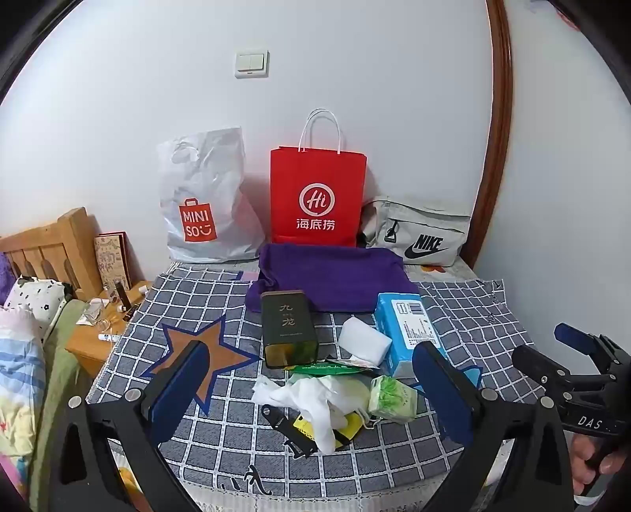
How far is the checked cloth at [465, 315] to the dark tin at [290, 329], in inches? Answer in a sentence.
In the real scene, the checked cloth at [465, 315] and the dark tin at [290, 329] are separated by 16.5 in, point to point.
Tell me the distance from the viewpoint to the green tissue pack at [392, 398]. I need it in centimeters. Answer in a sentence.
In camera coordinates, the green tissue pack at [392, 398] has a depth of 27.6 cm.
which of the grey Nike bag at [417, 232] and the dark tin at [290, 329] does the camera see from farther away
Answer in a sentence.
Comparing the grey Nike bag at [417, 232] with the dark tin at [290, 329], the object at greater depth is the grey Nike bag.
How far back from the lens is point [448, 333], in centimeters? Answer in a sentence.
From the lens, point [448, 333] is about 42.9 cm away.
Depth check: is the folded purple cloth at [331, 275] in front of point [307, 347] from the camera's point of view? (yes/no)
no
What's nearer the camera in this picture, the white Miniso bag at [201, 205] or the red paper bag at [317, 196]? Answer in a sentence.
Comparing how far the white Miniso bag at [201, 205] and the red paper bag at [317, 196] are from the camera, the nearer is the white Miniso bag.
